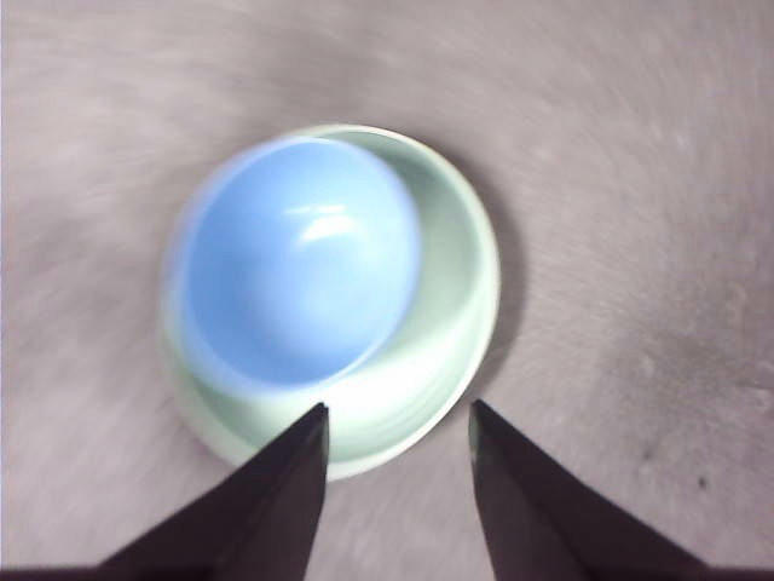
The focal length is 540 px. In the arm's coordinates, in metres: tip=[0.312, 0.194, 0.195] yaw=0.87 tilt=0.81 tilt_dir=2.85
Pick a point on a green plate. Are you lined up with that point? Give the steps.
Green plate: pixel (458, 272)
Spot straight below the gripper: (524, 460)
Error right in the picture ~ -0.025 m
Error up in the picture ~ 0.095 m
Picture right, in the arm's axes = (cos(yaw), sin(yaw)) = (cos(0.87), sin(0.87)) = (0.645, 0.764)
Picture up, in the arm's axes = (-sin(yaw), cos(yaw)) = (-0.764, 0.645)
Move = error right * picture right + error up * picture up = -0.025 * (0.645, 0.764) + 0.095 * (-0.764, 0.645) = (-0.089, 0.042) m
Goal = tip + move = (0.312, 0.194) + (-0.089, 0.042) = (0.223, 0.236) m
Length of the move = sqrt((-0.089)**2 + 0.042**2) = 0.098 m
Lined up (within 0.02 m)? 0.098 >= 0.02, so no
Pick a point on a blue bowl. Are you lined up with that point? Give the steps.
Blue bowl: pixel (296, 259)
Spot straight below the gripper: (524, 460)
Error right in the picture ~ -0.121 m
Error up in the picture ~ 0.112 m
Picture right, in the arm's axes = (cos(yaw), sin(yaw)) = (cos(0.87), sin(0.87)) = (0.645, 0.764)
Picture up, in the arm's axes = (-sin(yaw), cos(yaw)) = (-0.764, 0.645)
Move = error right * picture right + error up * picture up = -0.121 * (0.645, 0.764) + 0.112 * (-0.764, 0.645) = (-0.164, -0.020) m
Goal = tip + move = (0.312, 0.194) + (-0.164, -0.020) = (0.148, 0.174) m
Length of the move = sqrt((-0.164)**2 + (-0.020)**2) = 0.165 m
Lined up (within 0.02 m)? 0.165 >= 0.02, so no
